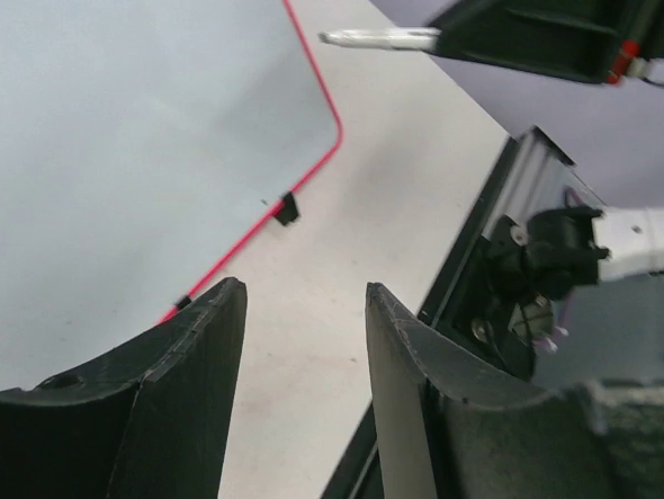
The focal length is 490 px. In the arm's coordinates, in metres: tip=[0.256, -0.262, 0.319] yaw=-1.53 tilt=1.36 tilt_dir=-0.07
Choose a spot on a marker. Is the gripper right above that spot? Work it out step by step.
Marker: at (393, 37)
Spot straight below the gripper: (145, 399)
Offset right in the picture: about 0.041 m
Offset up in the picture: about 0.126 m
Picture right, in the arm's axes = (cos(yaw), sin(yaw)) = (cos(-1.53), sin(-1.53)) = (0.041, -0.999)
Picture up, in the arm's axes = (-sin(yaw), cos(yaw)) = (0.999, 0.041)
Move = offset right * picture right + offset up * picture up = 0.041 * (0.041, -0.999) + 0.126 * (0.999, 0.041) = (0.128, -0.036) m
New position = tip + move = (0.256, -0.262) + (0.128, -0.036) = (0.384, -0.298) m
Distance to move = sqrt(0.128^2 + (-0.036)^2) = 0.133 m
Lined up (within 0.02 m)? 0.133 >= 0.02, so no
